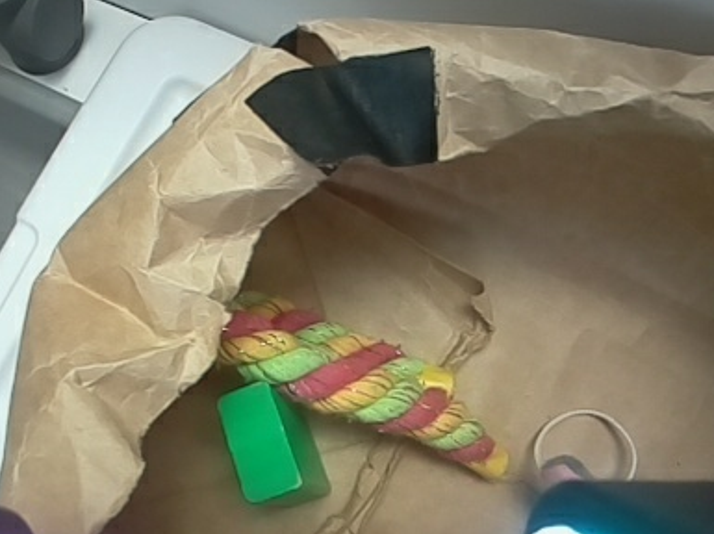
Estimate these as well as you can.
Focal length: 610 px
how far pixel (115, 41) from pixel (497, 323)
(in millimetres)
Roughly 204 mm.
How far does pixel (433, 147) lie from the point of view of this shot in millimetres?
Somewhere near 133 mm.
Between the brown paper bag near (655, 119) and pixel (104, 345), how far is it in millimetres? Don't guess: give can't see it if it isn't shown.
Best guess: 123 mm.
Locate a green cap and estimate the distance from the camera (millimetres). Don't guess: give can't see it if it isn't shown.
can't see it
Point to a green block, then give the depth in millimetres. Don't guess: give can't see it if it isn't shown.
(269, 445), 152 mm
